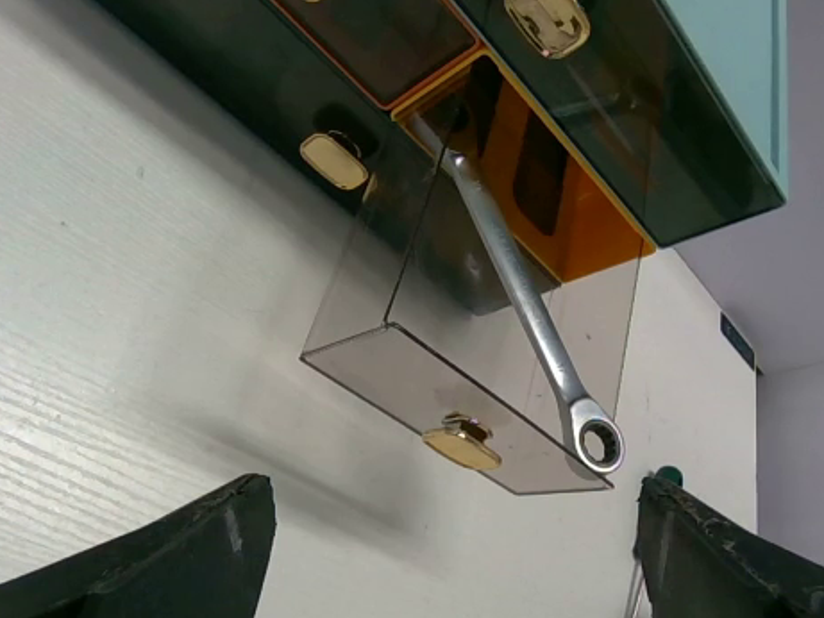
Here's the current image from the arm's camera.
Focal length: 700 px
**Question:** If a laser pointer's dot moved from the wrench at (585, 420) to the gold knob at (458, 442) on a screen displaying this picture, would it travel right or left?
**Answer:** left

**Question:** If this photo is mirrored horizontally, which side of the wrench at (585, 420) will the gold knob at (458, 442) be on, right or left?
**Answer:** right

